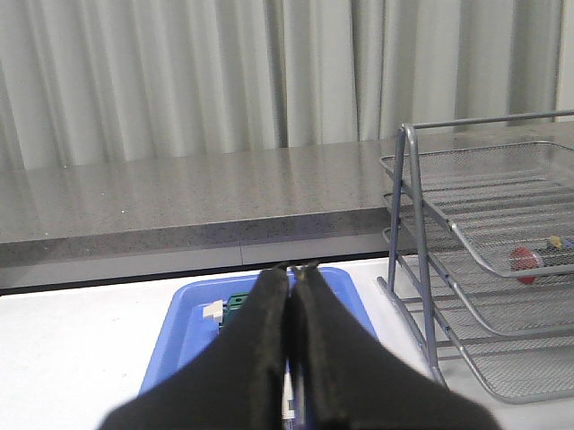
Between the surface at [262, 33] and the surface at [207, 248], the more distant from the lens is the surface at [262, 33].
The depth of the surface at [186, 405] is 60 millimetres.
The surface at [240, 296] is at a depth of 589 millimetres.
